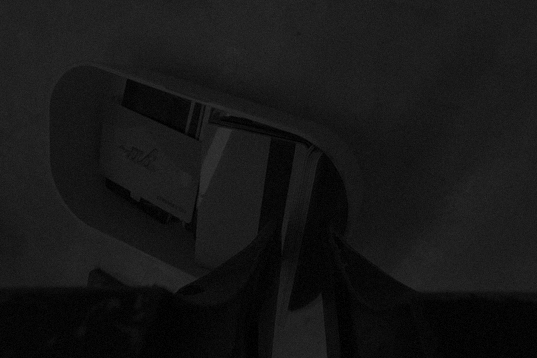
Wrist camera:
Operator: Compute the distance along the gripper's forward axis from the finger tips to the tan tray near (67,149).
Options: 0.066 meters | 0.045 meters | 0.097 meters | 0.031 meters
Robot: 0.066 meters
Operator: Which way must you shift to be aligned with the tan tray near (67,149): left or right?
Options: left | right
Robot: left
